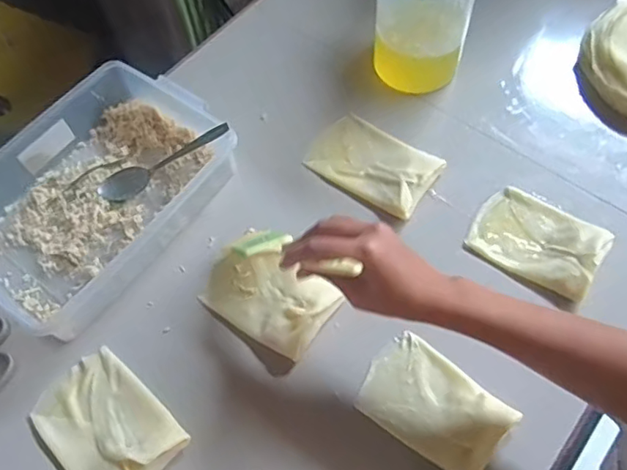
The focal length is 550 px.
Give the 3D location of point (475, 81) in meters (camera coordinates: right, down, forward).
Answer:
(0.201, -0.190, 0.684)

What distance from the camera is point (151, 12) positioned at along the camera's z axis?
3.234ft

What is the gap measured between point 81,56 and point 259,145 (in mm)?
663

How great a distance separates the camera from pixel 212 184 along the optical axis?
2.038ft

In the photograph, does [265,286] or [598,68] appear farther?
[598,68]

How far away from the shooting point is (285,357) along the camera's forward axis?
52.6 centimetres

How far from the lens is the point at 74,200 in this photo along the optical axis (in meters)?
0.614

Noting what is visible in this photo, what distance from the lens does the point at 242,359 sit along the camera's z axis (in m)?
0.534

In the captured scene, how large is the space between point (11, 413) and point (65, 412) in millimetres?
52

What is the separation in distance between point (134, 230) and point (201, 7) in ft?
1.833

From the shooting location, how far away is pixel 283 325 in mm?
527

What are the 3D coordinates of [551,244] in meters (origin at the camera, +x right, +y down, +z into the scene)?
(0.244, 0.010, 0.563)

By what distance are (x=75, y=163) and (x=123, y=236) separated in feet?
0.409

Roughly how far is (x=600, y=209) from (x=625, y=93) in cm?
14.6

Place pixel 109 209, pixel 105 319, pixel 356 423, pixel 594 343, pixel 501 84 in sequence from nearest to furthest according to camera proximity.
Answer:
pixel 594 343, pixel 356 423, pixel 105 319, pixel 109 209, pixel 501 84

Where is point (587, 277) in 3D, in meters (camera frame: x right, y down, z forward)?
(0.264, 0.041, 0.530)

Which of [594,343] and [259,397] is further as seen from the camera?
[259,397]

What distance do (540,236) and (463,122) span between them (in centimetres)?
17.4

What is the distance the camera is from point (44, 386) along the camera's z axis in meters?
0.528

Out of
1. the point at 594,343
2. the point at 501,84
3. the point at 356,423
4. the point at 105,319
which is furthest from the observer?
the point at 501,84

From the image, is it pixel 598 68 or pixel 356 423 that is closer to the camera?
pixel 356 423

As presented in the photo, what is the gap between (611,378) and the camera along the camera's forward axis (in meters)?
0.384

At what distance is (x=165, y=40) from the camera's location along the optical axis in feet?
3.392
